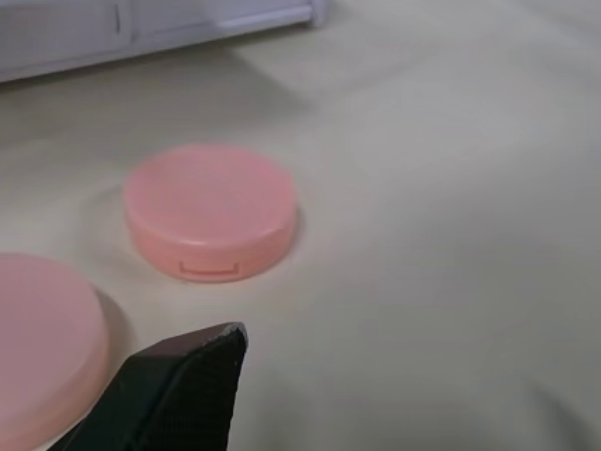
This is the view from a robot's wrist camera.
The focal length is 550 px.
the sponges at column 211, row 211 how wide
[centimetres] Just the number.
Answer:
5.3
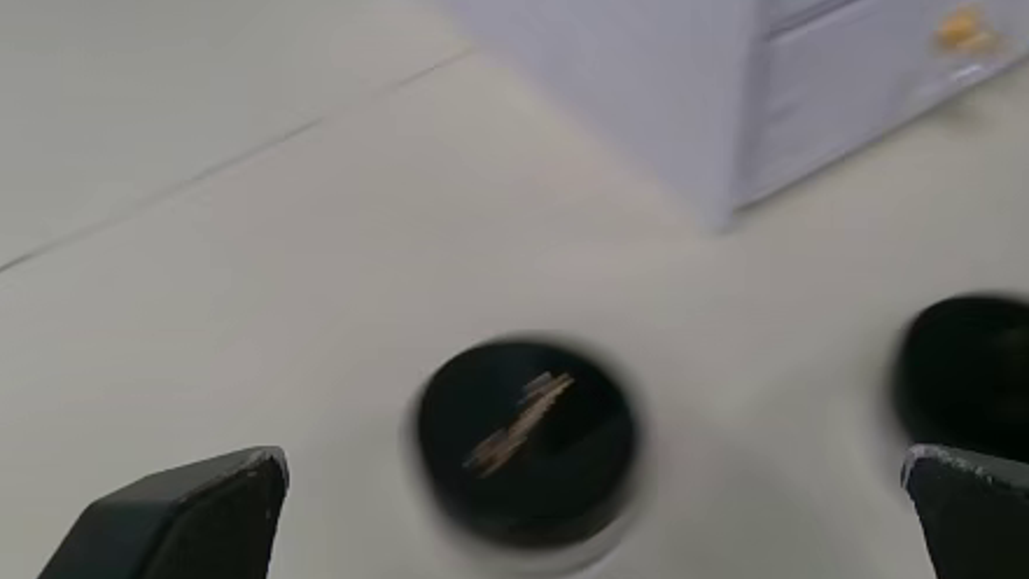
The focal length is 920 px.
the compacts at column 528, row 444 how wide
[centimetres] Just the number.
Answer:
4.9
